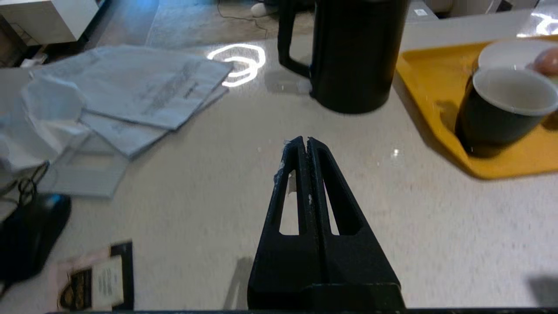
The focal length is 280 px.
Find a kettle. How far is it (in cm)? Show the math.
Pixel: (355, 52)
Endpoints: (278, 57), (397, 57)
Span in pixels = 397 - 278 = 119 px
Actual span ≈ 17.8 cm
Distance = focal length · actual span / span in pixels = 280 · 17.8 / 119 = 41.9 cm
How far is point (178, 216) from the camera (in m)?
0.368
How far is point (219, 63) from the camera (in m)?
0.581
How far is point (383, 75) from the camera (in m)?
0.429
